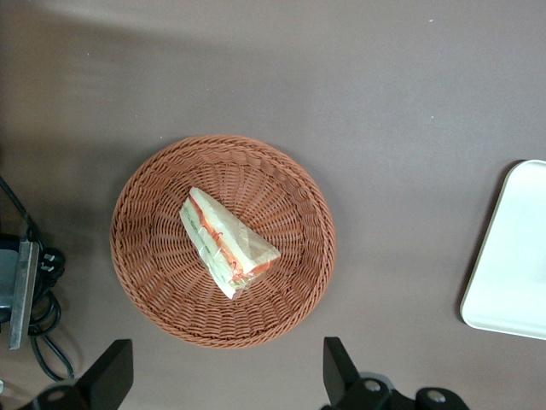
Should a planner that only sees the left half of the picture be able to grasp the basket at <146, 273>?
yes
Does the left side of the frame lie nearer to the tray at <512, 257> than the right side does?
no
